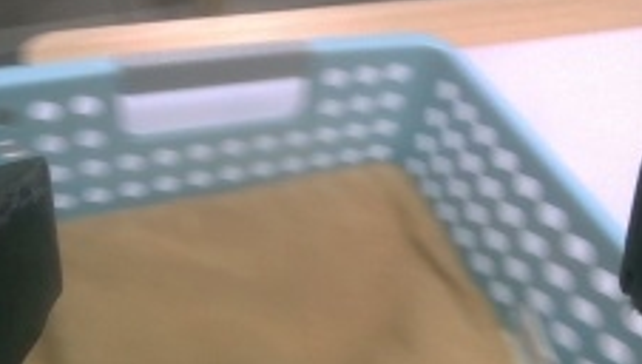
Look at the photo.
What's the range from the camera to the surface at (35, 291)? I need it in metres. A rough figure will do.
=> 0.08 metres
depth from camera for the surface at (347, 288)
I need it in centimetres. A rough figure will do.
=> 25 centimetres
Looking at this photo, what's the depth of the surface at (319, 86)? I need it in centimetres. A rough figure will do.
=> 27 centimetres
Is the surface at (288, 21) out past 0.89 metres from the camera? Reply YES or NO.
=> NO
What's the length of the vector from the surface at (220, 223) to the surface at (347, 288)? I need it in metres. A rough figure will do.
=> 0.06 metres
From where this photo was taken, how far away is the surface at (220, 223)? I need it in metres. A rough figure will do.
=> 0.26 metres
